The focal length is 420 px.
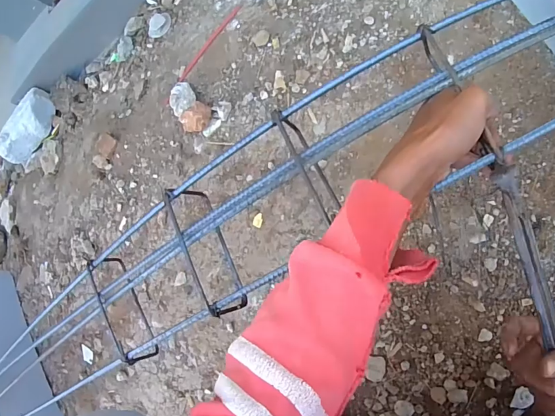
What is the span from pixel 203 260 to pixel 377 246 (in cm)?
48.3

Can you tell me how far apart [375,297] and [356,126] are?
157 millimetres

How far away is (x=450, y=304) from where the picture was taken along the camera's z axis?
0.514m

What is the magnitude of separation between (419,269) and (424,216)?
24.6cm

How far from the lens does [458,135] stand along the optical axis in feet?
0.956

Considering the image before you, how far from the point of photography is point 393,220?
29.1cm

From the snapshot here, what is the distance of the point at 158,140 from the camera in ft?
2.643

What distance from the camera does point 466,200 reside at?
52.1 centimetres

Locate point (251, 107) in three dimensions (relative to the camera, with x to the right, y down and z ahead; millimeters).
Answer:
(-48, -171, 704)

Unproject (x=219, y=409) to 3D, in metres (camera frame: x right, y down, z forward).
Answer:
(-0.042, 0.127, 0.246)

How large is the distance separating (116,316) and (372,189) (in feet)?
2.297

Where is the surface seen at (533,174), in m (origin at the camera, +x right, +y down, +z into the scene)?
(0.331, -0.051, 0.473)

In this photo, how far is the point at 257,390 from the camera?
243 mm

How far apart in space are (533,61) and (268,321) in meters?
0.499

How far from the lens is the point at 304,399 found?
0.244 metres

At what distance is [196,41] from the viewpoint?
0.794 m

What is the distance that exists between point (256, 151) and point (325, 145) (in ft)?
1.091

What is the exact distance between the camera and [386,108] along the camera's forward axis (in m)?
0.351
